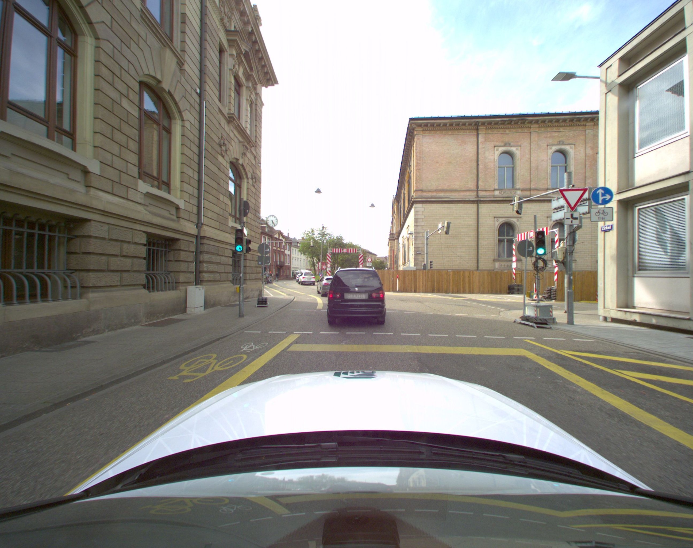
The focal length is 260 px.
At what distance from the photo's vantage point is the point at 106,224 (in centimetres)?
647

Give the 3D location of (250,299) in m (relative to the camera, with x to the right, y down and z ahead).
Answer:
(-5.89, 1.56, 15.07)

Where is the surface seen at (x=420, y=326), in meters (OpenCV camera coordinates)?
(2.02, 1.56, 7.56)

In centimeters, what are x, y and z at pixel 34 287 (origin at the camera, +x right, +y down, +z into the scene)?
(-748, 35, 611)

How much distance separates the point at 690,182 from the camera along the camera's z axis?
6550mm

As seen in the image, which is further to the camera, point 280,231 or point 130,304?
point 280,231

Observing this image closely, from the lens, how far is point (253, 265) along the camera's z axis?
16.2 meters

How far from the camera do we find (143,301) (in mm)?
7518

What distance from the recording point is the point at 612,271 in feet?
27.7

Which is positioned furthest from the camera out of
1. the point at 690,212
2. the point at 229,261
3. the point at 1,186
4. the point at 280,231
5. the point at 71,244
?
the point at 280,231

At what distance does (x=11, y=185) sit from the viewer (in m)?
4.55

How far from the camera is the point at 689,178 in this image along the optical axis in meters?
6.59

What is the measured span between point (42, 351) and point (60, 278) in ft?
6.25

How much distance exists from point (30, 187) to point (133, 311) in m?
3.55

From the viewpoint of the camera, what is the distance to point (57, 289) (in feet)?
19.5

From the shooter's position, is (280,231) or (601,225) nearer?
(601,225)

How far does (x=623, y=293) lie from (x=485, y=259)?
20083mm

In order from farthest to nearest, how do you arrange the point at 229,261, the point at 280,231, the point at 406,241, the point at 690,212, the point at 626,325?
the point at 280,231
the point at 406,241
the point at 229,261
the point at 626,325
the point at 690,212

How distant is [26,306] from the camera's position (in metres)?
4.78

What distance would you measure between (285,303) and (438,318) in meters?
7.93

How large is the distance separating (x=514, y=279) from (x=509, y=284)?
64 cm

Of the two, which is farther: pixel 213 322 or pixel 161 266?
pixel 161 266

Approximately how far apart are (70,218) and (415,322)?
9134mm
